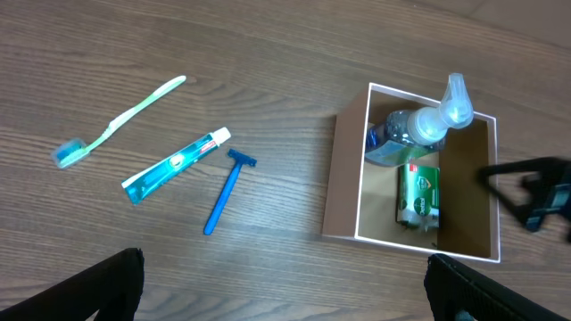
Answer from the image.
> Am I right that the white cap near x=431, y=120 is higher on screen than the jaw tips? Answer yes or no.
yes
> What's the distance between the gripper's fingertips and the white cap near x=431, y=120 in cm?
about 28.4 cm
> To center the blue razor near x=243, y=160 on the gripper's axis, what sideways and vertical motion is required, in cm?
left by 5.8 cm and down by 9.8 cm
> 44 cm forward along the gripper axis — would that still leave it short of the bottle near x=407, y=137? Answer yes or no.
no
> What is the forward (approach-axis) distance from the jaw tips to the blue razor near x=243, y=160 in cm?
about 28.0 cm
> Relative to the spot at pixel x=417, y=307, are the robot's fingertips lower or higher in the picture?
higher
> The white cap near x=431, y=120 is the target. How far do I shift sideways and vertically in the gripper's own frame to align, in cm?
right by 15.9 cm and down by 2.7 cm
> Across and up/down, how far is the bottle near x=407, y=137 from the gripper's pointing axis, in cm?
right by 14.2 cm and down by 5.2 cm
